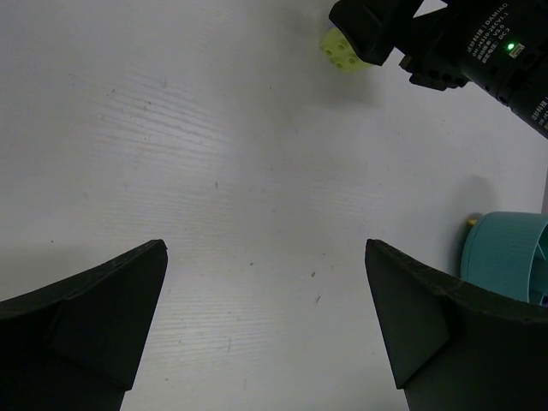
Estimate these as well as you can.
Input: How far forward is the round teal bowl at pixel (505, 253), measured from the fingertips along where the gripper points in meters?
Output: Roughly 0.134 metres ahead of the tips.
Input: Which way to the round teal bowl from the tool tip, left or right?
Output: My answer: right.
